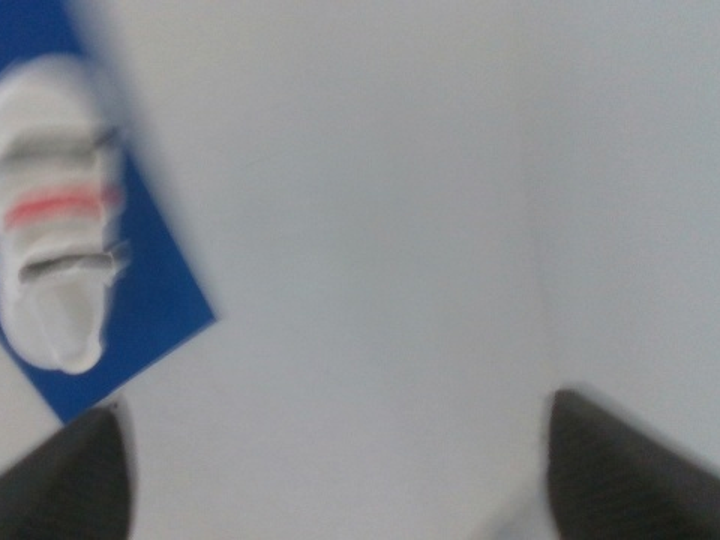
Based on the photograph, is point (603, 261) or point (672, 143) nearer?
point (672, 143)

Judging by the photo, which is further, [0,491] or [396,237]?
[396,237]

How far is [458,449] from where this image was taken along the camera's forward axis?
1.958 ft

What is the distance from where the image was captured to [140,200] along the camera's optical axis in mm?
350

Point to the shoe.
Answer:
(48, 225)

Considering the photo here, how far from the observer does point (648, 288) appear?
50.7cm

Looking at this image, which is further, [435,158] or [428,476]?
[428,476]

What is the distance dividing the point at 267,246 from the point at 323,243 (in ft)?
0.139

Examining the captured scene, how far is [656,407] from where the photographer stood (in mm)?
576

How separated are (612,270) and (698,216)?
0.094 metres

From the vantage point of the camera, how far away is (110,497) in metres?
0.105

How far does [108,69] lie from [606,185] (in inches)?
13.08

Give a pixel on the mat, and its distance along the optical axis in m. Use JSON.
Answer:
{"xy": [162, 293], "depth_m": 0.372}

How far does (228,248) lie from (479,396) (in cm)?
29.5

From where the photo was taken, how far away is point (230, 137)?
0.375m

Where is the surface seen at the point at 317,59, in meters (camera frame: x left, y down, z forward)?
(0.025, -0.122, 0.392)

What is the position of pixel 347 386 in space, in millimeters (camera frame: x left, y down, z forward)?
(9, 83, 487)

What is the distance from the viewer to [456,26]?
0.448 metres

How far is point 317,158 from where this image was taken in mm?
415
